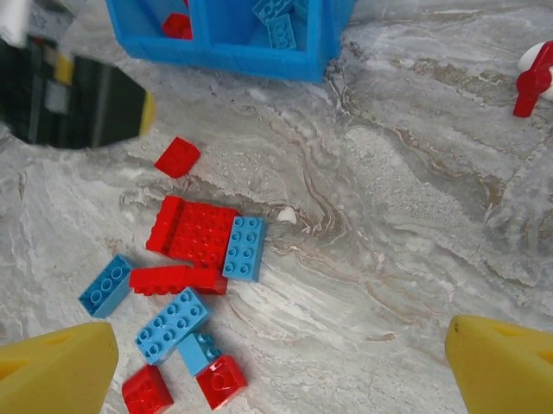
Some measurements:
Q1. If the gripper moved sideways into the light blue lego at pixel (108,289), which side of the gripper, left or right, would trail behind the contact, as the camera sees it?
A1. Right.

Q2. If the photo were rotated a quarter turn clockwise, would the blue brick at pixel (187,312) end up nearer the top or bottom?
A2. Top.

Q3. Would shoving the light blue lego at pixel (108,289) rightward bring it closer to the middle of the picture?
A3. Yes.

